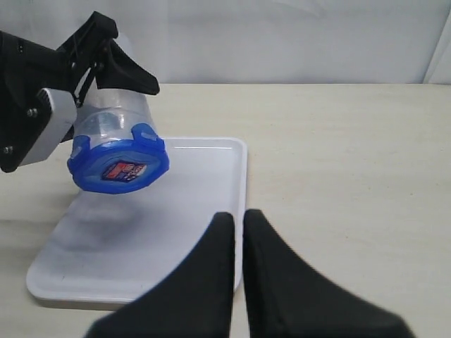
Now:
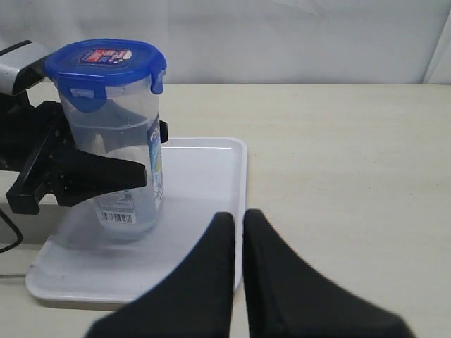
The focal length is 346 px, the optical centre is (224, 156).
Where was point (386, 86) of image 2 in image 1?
[386, 86]
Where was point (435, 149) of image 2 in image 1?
[436, 149]
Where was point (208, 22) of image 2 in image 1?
[208, 22]
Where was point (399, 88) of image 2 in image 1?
[400, 88]
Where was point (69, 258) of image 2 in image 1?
[68, 258]
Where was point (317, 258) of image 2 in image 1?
[317, 259]
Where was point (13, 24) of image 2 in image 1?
[13, 24]
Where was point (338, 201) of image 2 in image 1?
[338, 201]
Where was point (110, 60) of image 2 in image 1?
moved
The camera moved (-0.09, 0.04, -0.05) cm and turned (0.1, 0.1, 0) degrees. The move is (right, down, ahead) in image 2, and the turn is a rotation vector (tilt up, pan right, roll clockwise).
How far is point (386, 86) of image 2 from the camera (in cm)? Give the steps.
Same point in image 1: (386, 86)
Lens distortion: small
Without the rotation = (386, 86) rotated by (-0.1, -0.1, 0) degrees = (385, 87)
Parallax in x = 385 - 386 = -1 px, too small to triangulate
Depth ≈ 67.4 cm
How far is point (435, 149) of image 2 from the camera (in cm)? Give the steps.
Same point in image 1: (436, 149)
Lens distortion: small
Without the rotation = (436, 149) rotated by (-0.1, -0.1, 0) degrees = (435, 150)
Parallax in y = 150 - 149 = 1 px, too small to triangulate
Depth ≈ 48.9 cm
